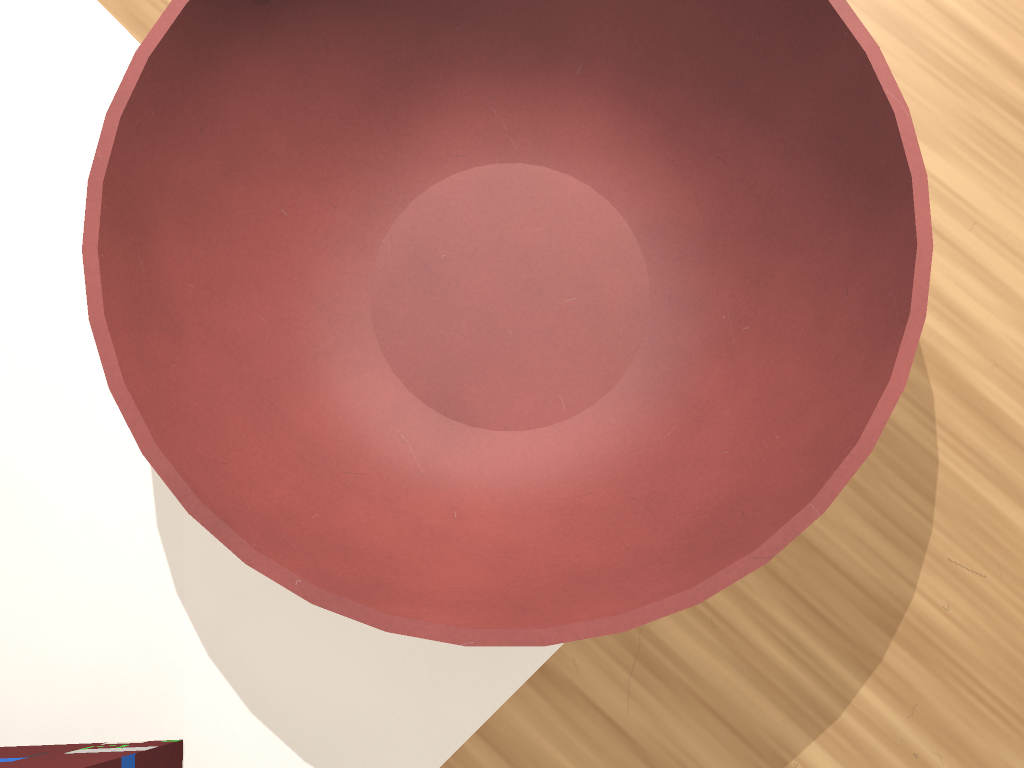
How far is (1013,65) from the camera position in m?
0.287

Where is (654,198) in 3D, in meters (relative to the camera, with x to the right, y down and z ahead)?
(0.034, -0.044, 0.273)

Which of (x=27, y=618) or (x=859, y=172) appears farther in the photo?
(x=27, y=618)

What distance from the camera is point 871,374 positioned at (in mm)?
218

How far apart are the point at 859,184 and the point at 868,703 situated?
0.113 meters

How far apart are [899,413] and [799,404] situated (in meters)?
0.046

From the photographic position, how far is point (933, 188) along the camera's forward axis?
28.0 centimetres

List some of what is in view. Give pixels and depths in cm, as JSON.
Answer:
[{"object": "bowl", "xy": [507, 294], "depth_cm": 27.0}]

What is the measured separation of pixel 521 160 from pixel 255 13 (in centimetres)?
7.0

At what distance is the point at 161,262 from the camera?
0.775 feet

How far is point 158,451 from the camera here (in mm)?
209

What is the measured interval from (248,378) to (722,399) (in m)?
0.103

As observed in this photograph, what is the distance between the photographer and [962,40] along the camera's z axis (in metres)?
0.288

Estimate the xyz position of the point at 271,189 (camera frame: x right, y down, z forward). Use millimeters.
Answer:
(-55, -44, 261)

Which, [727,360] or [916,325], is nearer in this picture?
[916,325]

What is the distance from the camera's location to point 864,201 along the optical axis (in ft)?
0.765

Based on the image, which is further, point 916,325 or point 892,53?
point 892,53

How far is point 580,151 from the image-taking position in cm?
27.6
